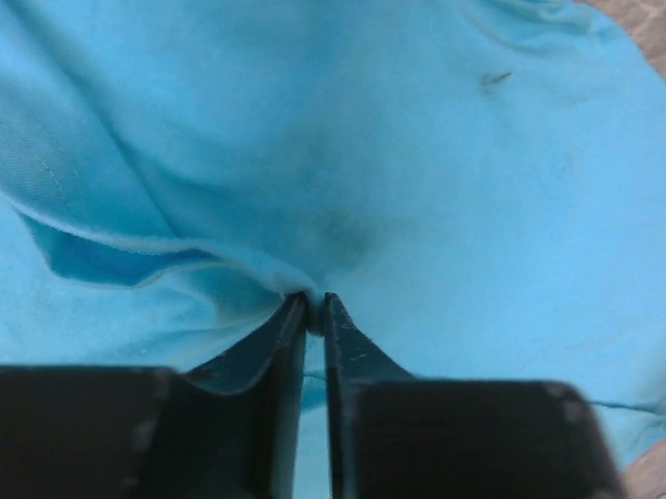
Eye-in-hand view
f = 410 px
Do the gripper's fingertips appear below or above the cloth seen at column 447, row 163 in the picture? The gripper's fingertips appear below the cloth seen at column 447, row 163 in the picture.
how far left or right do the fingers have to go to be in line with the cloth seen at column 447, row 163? I'd say 53 mm right.
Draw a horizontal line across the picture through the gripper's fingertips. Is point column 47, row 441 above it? No.
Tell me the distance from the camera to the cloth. Depth: 169 mm.
